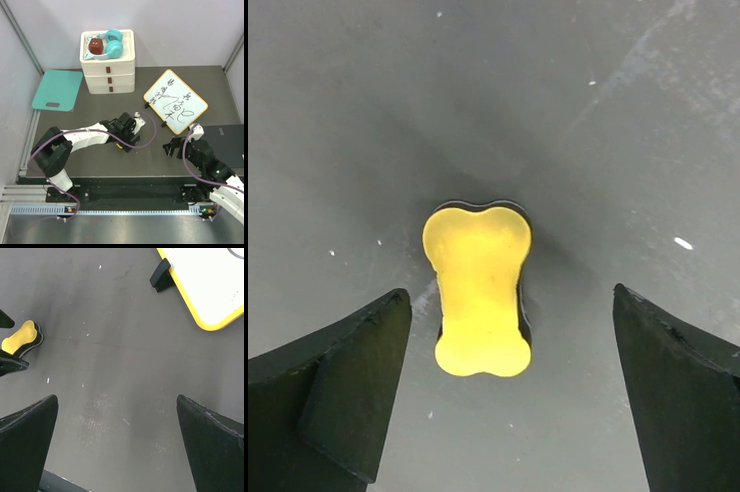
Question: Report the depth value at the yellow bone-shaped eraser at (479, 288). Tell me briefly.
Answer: Estimated at 6.1 in.

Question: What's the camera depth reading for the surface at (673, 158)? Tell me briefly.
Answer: About 5.8 in.

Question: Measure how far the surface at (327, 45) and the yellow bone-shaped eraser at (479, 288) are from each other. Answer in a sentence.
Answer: It comes to 4.1 in.

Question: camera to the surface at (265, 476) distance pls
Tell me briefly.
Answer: Somewhere near 2.8 in.

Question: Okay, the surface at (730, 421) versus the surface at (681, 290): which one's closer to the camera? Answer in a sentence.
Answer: Pretty sure it's the surface at (730, 421).

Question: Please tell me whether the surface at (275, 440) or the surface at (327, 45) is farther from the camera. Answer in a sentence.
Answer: The surface at (327, 45) is further away.

